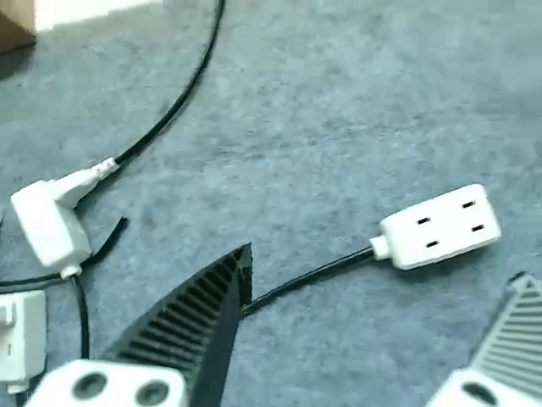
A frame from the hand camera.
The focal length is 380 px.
depth of the spot at (109, 97)
A: 15.9in B: 9.7in C: 26.0in
B
Say the depth of the socket at (440, 227).
A: 7.2in B: 15.1in C: 31.5in
A
What distance is the spot at (367, 381) from the camera at?
A: 12.5in B: 19.8in C: 7.8in
C
How far is the spot at (201, 313) from where the picture was taken?
A: 0.8in B: 1.4in C: 3.9in D: 2.3in
C
What is the depth value of the spot at (536, 45)?
A: 7.9in B: 2.6in C: 5.5in D: 3.8in
A
Could you estimate how far the spot at (487, 194) is from the camera?
A: 4.2in B: 14.5in C: 7.8in D: 27.0in
C
